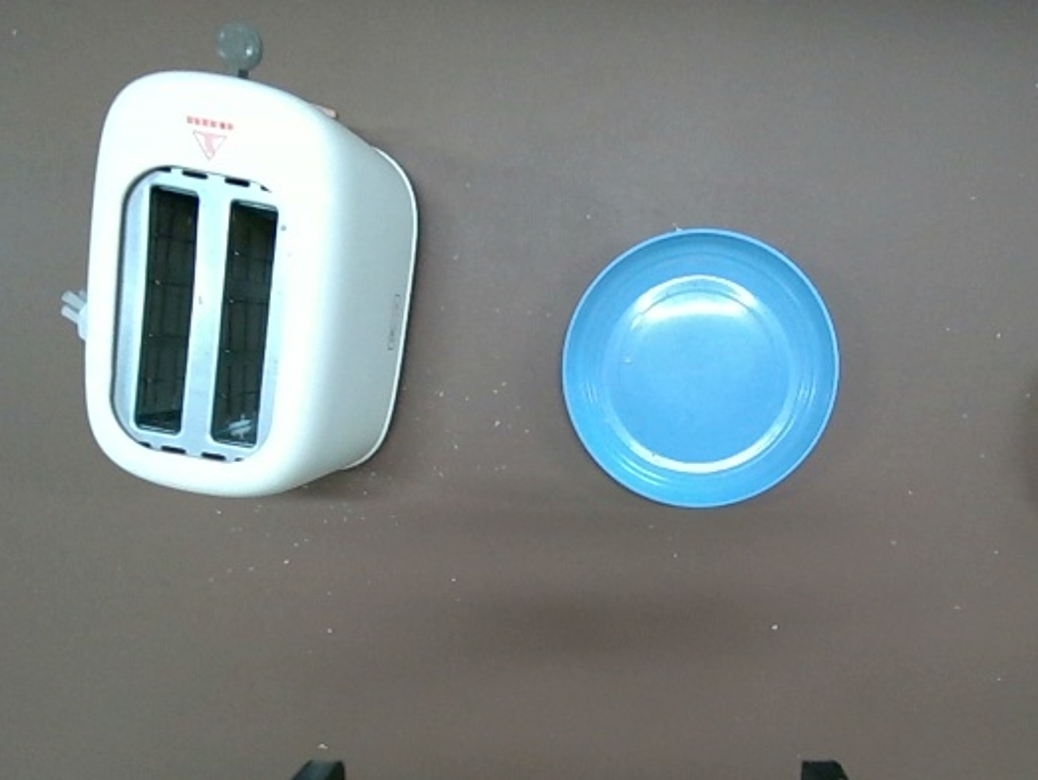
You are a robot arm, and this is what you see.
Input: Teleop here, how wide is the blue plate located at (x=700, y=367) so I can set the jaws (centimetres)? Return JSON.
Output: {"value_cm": 19.7}
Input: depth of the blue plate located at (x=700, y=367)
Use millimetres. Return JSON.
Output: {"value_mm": 570}
